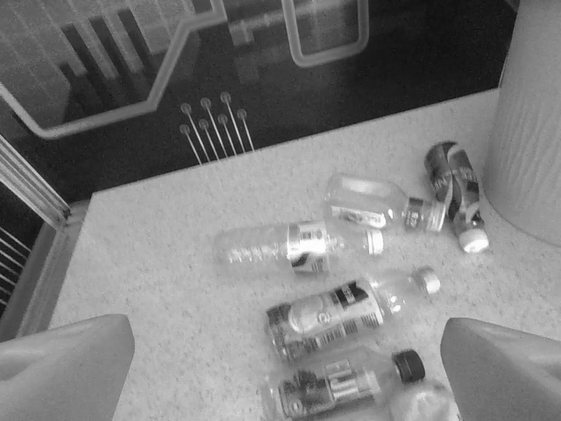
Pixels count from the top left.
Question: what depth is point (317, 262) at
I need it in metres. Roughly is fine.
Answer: 0.44 meters

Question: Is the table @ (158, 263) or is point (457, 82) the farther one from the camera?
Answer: point (457, 82)

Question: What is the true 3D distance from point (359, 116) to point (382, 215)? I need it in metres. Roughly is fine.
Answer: 0.28 meters

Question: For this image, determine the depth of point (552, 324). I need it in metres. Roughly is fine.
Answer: 0.37 meters

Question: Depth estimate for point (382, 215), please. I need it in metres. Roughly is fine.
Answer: 0.47 meters

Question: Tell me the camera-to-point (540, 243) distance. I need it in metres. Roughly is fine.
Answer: 0.44 meters

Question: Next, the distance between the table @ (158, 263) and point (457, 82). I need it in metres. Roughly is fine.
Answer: 0.64 meters

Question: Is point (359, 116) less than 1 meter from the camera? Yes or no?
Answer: yes

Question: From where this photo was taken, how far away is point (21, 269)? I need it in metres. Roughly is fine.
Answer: 0.60 meters

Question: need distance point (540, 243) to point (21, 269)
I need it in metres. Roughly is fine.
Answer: 0.82 meters

